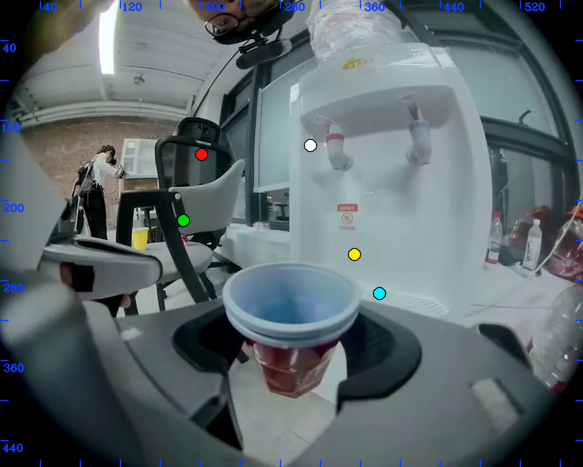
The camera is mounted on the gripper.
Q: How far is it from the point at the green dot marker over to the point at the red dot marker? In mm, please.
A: 668
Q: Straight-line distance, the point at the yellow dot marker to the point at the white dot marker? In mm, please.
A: 201
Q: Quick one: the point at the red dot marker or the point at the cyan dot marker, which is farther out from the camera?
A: point at the red dot marker
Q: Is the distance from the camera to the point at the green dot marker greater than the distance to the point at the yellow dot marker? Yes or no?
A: yes
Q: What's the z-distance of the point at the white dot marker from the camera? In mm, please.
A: 219
